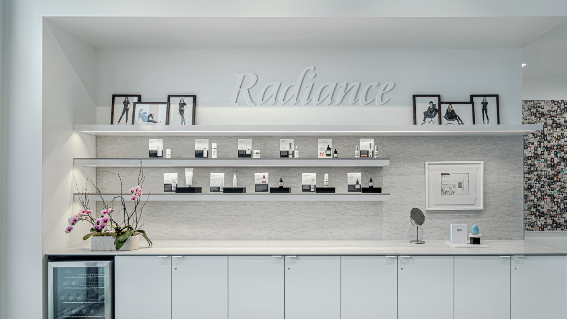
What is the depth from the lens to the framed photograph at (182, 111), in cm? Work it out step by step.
Edge pixels: (181, 95), (181, 125)
Physical size across the view: about 29.6 cm
Apparent size = 125 - 95 = 30 px
Focal length: about 420 px
Depth = focal length * physical size / apparent size = 420 * 29.6 / 30 = 414.4 cm
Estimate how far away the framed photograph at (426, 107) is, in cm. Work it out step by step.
Edge pixels: (427, 94), (427, 124)
Physical size across the view: about 29.6 cm
Apparent size = 124 - 94 = 30 px
Depth = focal length * physical size / apparent size = 420 * 29.6 / 30 = 414.4 cm
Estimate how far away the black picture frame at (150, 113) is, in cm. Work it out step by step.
Edge pixels: (132, 113), (168, 113)
Physical size across the view: about 34.7 cm
Apparent size = 168 - 132 = 36 px
Depth = focal length * physical size / apparent size = 420 * 34.7 / 36 = 404.8 cm
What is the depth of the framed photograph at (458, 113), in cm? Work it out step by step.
Edge pixels: (440, 113), (472, 113)
Physical size across the view: about 31.8 cm
Apparent size = 472 - 440 = 32 px
Depth = focal length * physical size / apparent size = 420 * 31.8 / 32 = 417.4 cm
